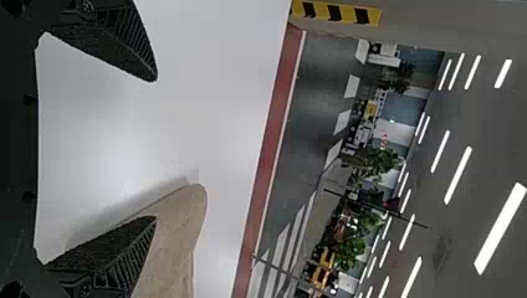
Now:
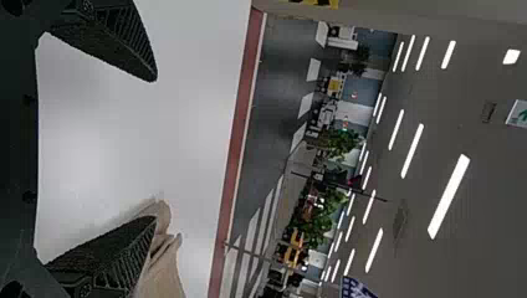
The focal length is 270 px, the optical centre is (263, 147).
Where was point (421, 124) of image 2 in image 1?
[470, 147]
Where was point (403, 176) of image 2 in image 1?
[446, 203]
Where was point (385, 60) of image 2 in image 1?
[430, 78]
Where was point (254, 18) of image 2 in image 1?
[292, 35]
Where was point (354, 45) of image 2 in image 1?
[397, 62]
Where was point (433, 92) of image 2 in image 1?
[483, 113]
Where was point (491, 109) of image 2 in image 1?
out of view
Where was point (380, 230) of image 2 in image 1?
[419, 259]
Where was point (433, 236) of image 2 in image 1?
[480, 271]
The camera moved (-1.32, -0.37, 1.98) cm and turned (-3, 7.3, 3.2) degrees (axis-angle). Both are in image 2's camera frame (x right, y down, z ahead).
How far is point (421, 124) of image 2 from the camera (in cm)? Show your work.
In image 1: (470, 147)
Lens distortion: small
With the camera's turn undone = (470, 147) rotated by (3, -7.3, -3.2) degrees = (420, 124)
Disparity in x = 420 − 421 = -1 px, too small to triangulate
Depth by eye ≈ 574.2 cm
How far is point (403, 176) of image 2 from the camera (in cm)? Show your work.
In image 1: (446, 203)
Lens distortion: small
With the camera's turn undone = (446, 203) rotated by (3, -7.3, -3.2) degrees = (401, 176)
Disparity in x = 401 − 403 = -2 px, too small to triangulate
Depth by eye ≈ 603.4 cm
